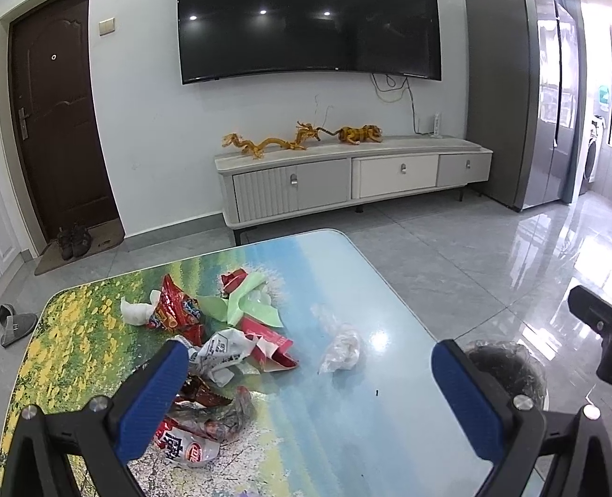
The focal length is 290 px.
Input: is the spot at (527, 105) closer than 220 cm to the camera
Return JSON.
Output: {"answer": true}
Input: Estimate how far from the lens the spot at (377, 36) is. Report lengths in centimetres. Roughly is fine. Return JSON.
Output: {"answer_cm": 129}
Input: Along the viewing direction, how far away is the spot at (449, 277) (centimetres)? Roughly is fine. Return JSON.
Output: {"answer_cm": 113}
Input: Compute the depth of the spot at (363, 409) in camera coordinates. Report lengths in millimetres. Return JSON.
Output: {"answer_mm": 237}
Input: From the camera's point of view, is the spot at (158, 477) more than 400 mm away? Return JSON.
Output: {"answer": false}
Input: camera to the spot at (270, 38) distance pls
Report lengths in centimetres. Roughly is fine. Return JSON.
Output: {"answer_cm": 114}
